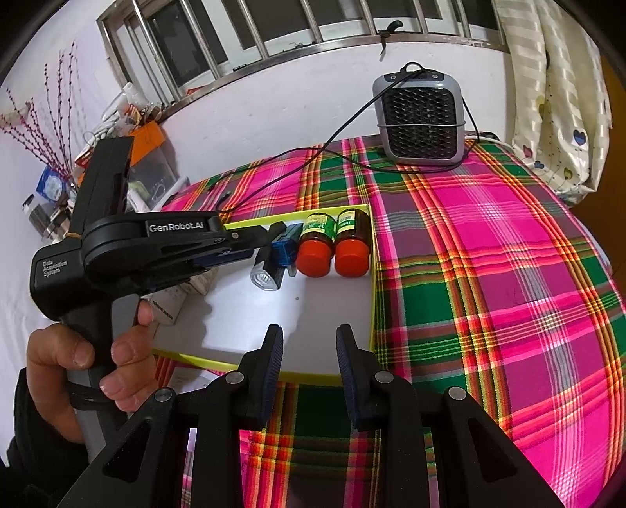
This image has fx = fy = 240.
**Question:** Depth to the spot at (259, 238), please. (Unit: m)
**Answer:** 0.195

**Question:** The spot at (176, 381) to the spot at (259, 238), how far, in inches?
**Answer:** 5.9

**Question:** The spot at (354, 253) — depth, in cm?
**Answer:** 18.0

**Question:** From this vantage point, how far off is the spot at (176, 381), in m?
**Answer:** 0.175

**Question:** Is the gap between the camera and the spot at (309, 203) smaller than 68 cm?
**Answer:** Yes

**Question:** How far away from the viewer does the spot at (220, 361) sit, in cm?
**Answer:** 18.1

